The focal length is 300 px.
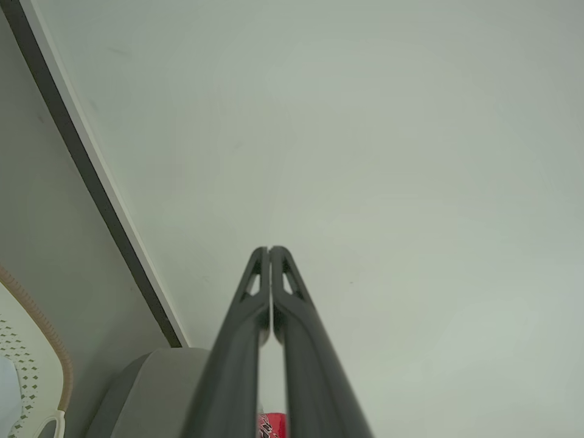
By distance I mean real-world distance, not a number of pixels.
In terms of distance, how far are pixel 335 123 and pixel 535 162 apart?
417mm

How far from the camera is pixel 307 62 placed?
0.545 meters

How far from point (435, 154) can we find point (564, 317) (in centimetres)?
67.7

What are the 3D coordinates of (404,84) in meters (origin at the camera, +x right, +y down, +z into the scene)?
(0.205, -0.246, 0.567)

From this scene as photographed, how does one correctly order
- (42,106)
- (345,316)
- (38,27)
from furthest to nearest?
(345,316)
(42,106)
(38,27)

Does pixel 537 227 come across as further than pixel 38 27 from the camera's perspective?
Yes

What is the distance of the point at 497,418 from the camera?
116.0 centimetres

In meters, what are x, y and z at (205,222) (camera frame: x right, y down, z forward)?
(-0.212, 0.010, 0.710)

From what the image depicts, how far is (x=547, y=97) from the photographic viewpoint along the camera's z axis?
1.885ft

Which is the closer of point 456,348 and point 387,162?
point 387,162

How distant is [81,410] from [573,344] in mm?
1361

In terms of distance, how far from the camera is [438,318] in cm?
87.5

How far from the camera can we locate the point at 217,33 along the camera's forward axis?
0.517 meters

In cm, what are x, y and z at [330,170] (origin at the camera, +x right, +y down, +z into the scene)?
(8.2, -10.3, 64.9)

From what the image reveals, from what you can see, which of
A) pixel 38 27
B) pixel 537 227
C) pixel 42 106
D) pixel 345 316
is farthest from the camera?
pixel 345 316

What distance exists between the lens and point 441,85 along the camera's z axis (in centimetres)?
56.8

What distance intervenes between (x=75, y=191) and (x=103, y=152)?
0.367 feet

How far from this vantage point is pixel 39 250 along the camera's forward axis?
0.512m

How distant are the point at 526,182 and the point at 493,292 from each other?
318mm

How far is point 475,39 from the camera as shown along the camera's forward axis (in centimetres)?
53.1

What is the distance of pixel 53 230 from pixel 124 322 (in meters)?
0.316

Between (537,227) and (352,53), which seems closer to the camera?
(352,53)

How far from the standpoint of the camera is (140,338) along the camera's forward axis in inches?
31.31
